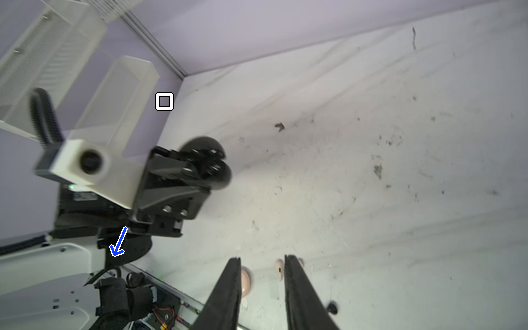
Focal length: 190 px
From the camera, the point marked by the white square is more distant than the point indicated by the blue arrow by fifty-three centimetres.
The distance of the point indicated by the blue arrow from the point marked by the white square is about sixty-eight centimetres.
